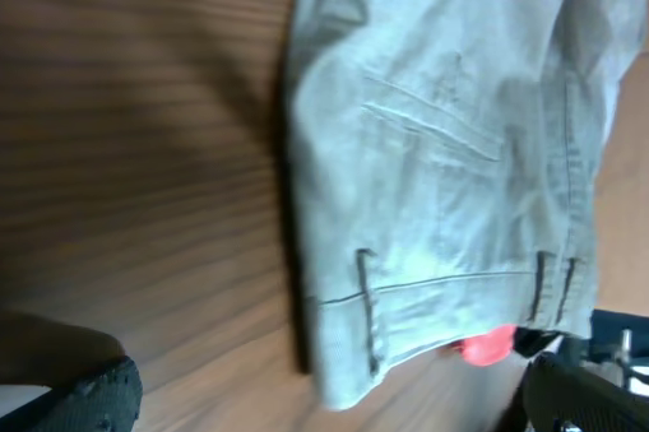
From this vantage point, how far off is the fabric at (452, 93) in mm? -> Its depth is about 205 millimetres.
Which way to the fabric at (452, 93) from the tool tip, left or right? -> Should be right.
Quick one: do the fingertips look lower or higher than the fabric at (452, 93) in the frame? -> In the frame, the fingertips appear lower than the fabric at (452, 93).
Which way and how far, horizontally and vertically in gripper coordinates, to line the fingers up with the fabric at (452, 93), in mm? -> The gripper should go 60 millimetres to the right and 43 millimetres up.
